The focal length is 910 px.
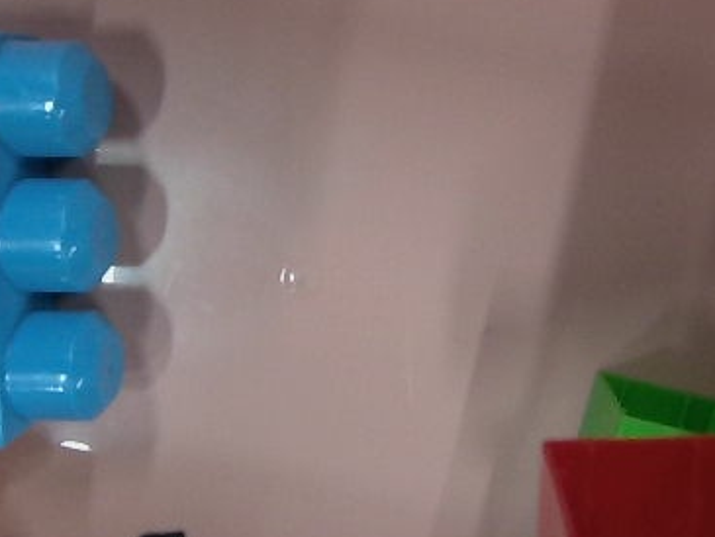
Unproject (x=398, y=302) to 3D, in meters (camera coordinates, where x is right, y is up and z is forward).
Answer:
(0.010, -0.009, 0.232)

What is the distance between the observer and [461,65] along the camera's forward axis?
8.62 inches

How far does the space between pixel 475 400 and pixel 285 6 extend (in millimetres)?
110

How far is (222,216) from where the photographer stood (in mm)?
232

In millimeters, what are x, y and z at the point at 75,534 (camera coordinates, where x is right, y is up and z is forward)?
(-76, -72, 254)

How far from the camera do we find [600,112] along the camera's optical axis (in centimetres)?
21.8

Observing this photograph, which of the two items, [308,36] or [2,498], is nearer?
[308,36]

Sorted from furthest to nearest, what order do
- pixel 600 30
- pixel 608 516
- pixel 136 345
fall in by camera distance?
pixel 136 345, pixel 600 30, pixel 608 516

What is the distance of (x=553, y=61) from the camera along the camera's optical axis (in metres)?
0.217

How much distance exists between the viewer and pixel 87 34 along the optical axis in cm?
22.7

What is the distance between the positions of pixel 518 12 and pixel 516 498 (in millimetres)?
124

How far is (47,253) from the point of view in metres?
0.209

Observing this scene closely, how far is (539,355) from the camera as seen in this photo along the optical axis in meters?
0.231

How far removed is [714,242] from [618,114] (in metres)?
0.040

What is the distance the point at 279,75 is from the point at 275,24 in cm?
1.2

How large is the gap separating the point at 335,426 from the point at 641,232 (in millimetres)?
92

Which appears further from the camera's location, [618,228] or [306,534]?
[306,534]

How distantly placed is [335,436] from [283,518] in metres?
0.027

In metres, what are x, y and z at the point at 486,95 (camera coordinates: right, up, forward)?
(0.032, 0.042, 0.220)

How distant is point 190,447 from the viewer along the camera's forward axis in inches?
9.68

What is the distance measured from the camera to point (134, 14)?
224mm

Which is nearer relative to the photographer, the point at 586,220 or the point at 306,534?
the point at 586,220

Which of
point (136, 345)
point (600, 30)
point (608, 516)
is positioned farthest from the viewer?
point (136, 345)
